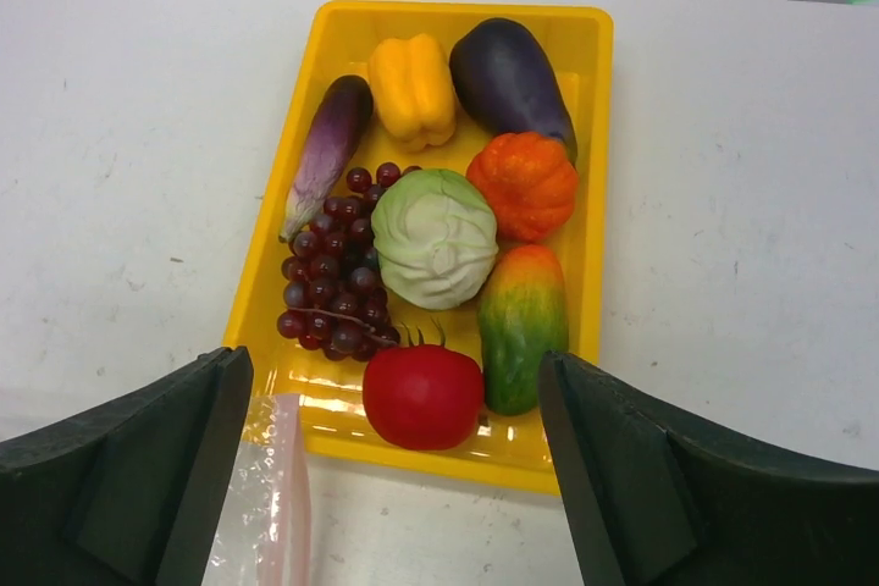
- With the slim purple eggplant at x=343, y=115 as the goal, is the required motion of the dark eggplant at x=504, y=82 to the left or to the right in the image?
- Left
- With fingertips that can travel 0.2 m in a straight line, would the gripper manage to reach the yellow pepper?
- No
